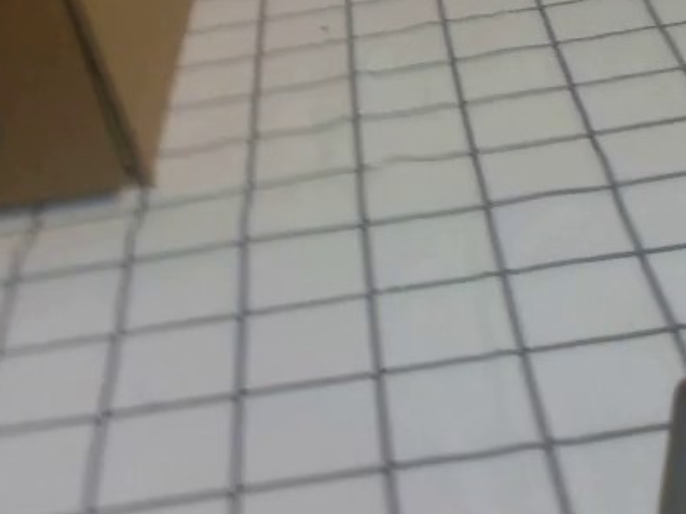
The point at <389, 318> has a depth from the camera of 362 mm.
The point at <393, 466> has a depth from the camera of 311 mm.
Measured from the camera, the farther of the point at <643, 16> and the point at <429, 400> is the point at <643, 16>.
